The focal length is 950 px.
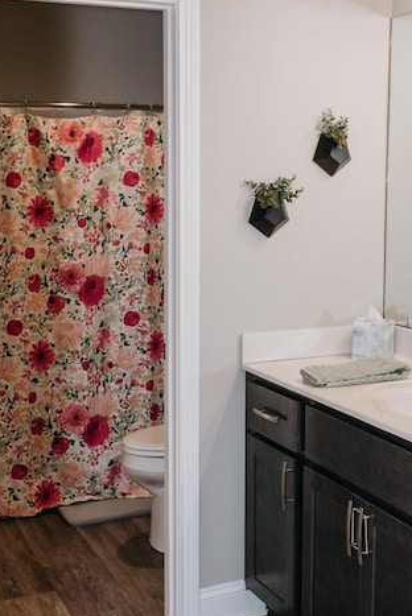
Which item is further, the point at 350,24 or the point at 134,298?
the point at 134,298

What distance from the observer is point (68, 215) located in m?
4.31

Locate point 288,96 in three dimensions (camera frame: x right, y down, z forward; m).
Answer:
(0.28, -0.72, 3.21)

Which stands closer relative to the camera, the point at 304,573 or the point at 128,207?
the point at 304,573

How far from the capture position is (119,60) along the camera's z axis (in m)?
4.54

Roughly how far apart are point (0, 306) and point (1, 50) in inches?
46.4

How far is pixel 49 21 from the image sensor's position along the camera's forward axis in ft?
14.4

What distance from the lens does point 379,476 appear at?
255cm

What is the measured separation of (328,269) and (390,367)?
1.53ft

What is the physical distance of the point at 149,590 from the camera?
3.57m

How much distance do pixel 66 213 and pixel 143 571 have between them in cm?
162

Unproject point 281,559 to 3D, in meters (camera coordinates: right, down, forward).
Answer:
(0.25, 0.81, 3.10)

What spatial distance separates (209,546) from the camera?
3.29 meters

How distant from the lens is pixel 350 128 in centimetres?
333

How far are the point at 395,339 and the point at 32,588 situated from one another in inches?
63.8

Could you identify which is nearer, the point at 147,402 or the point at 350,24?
the point at 350,24

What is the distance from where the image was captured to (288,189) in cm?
319

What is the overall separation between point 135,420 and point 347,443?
1990 millimetres

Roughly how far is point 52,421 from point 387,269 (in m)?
1.79

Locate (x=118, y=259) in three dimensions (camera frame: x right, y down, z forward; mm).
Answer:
(-408, -228, 4416)

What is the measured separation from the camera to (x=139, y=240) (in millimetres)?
4442
